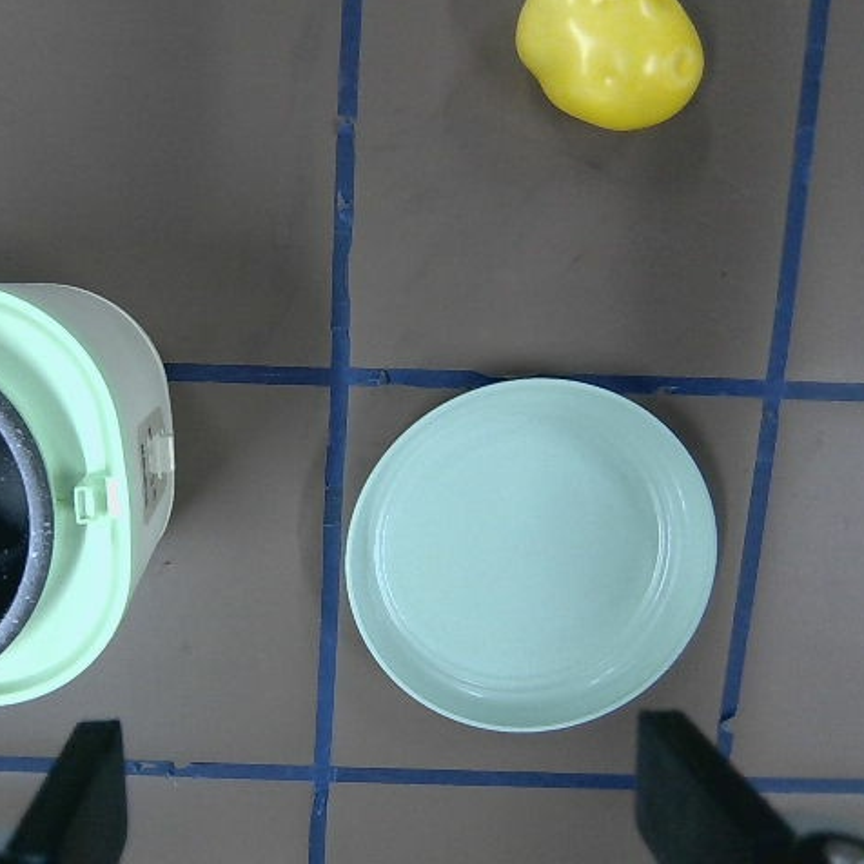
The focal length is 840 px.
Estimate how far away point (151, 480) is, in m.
0.357
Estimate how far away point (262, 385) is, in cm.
46.2
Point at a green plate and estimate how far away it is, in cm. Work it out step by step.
Location: (532, 550)
Endpoints: (347, 555), (716, 555)
Apparent size = 716 - 347 = 369 px
Real size ≈ 20.6 cm
Distance = focal length · real size / apparent size = 840 · 20.6 / 369 = 46.9 cm
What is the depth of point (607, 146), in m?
0.440
